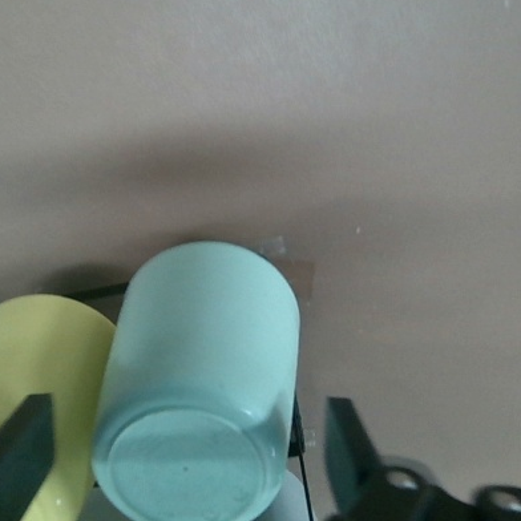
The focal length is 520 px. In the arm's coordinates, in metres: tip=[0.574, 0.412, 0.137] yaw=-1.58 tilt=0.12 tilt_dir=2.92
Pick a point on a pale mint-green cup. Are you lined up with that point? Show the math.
Pale mint-green cup: at (200, 380)
Spot straight below the gripper: (194, 413)
Error right in the picture: about 0.003 m
Error up in the picture: about 0.015 m
Picture right, in the arm's axes = (cos(yaw), sin(yaw)) = (cos(-1.58), sin(-1.58)) = (-0.009, -1.000)
Picture up, in the arm's axes = (-sin(yaw), cos(yaw)) = (1.000, -0.009)
Move = error right * picture right + error up * picture up = 0.003 * (-0.009, -1.000) + 0.015 * (1.000, -0.009) = (0.015, -0.003) m
Goal = tip + move = (0.574, 0.412) + (0.015, -0.003) = (0.589, 0.409) m
Length of the move = sqrt(0.015^2 + (-0.003)^2) = 0.015 m
Lined up (within 0.02 m)? 0.015 < 0.02, so yes
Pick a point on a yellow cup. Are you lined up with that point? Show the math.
Yellow cup: at (36, 343)
Spot straight below the gripper: (194, 413)
Error right in the picture: about -0.058 m
Error up in the picture: about 0.012 m
Picture right, in the arm's axes = (cos(yaw), sin(yaw)) = (cos(-1.58), sin(-1.58)) = (-0.009, -1.000)
Picture up, in the arm's axes = (-sin(yaw), cos(yaw)) = (1.000, -0.009)
Move = error right * picture right + error up * picture up = -0.058 * (-0.009, -1.000) + 0.012 * (1.000, -0.009) = (0.013, 0.058) m
Goal = tip + move = (0.574, 0.412) + (0.013, 0.058) = (0.587, 0.470) m
Length of the move = sqrt(0.013^2 + 0.058^2) = 0.059 m
Lined up (within 0.02 m)? 0.059 >= 0.02, so no
